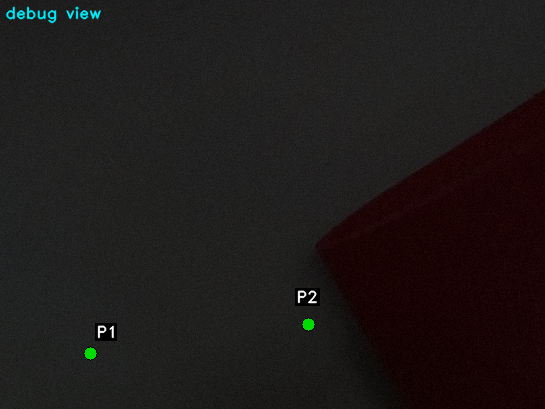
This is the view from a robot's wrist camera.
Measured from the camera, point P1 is 91 mm away.
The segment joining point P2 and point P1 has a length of 35 mm.
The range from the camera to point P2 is 96 mm.
